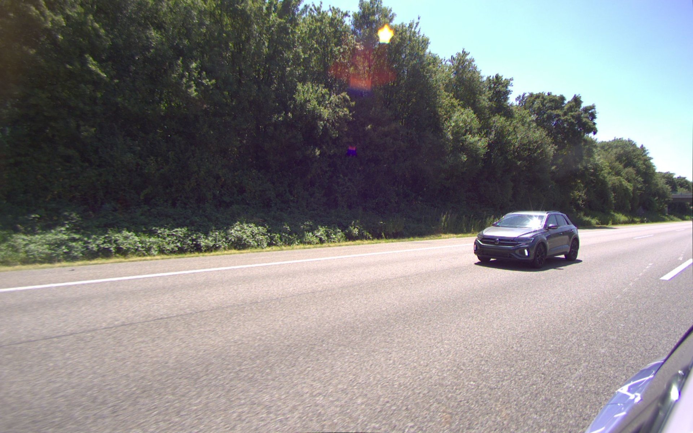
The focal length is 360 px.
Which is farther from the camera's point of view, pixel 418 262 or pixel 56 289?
pixel 418 262

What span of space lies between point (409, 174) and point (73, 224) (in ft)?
78.3

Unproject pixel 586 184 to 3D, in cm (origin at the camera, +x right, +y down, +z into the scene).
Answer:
(3488, -375, 5111)

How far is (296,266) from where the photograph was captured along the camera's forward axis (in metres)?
9.65

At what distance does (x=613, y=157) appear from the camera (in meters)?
66.5

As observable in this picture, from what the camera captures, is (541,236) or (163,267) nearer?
(163,267)

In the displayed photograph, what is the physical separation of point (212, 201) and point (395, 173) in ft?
50.6

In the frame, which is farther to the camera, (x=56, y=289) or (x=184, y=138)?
(x=184, y=138)

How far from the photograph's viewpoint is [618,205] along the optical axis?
185 ft

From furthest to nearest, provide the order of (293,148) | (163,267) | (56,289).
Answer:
(293,148) → (163,267) → (56,289)

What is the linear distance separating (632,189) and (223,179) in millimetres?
71642

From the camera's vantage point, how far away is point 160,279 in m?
7.79

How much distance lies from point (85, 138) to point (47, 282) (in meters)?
8.64

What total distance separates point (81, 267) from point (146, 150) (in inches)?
299

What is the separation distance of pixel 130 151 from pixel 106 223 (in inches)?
129

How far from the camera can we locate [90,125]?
14.4 metres

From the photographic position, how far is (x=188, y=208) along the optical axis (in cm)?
1614

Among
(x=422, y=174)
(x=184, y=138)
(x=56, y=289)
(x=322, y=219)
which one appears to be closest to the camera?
(x=56, y=289)

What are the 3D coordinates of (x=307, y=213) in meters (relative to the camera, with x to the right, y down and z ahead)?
(-1.99, 0.06, 20.64)

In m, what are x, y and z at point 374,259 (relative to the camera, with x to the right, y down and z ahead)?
(1.00, 1.38, 10.85)

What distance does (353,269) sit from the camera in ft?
30.0

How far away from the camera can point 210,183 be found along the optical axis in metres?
17.4

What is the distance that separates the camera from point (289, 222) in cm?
1817
